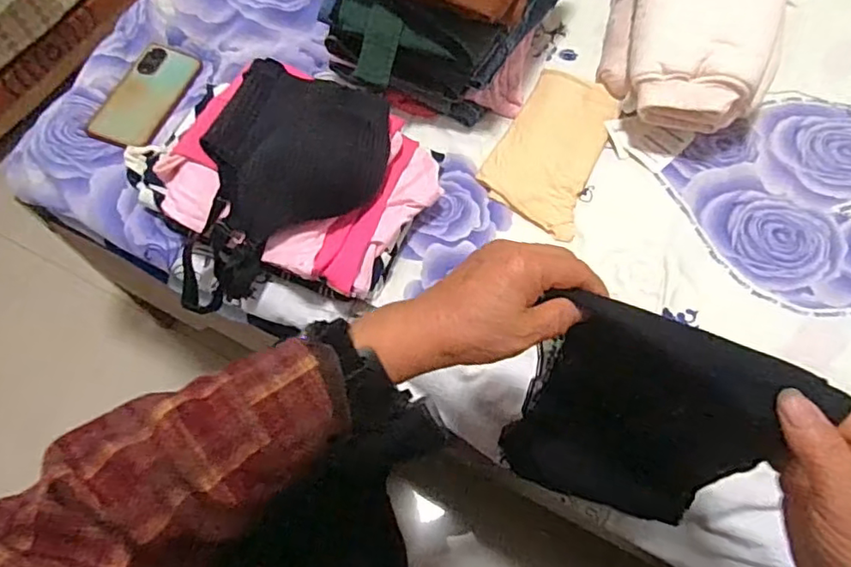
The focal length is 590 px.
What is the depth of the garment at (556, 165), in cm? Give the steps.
Endpoints: (601, 86), (518, 214)
Physical size ≈ 17.1 cm
Size in the image = √((601 − 518)² + (214 − 86)²) = 153 px
Distance = focal length × physical size / size in the image = 590 × 17.1 / 153 = 65.9 cm
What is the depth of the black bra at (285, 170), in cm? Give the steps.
Endpoints: (251, 63), (249, 294)
Physical size ≈ 23.3 cm
Size in the image = √((251 − 249)² + (294 − 63)²) = 231 px
Distance = focal length × physical size / size in the image = 590 × 23.3 / 231 = 59.5 cm
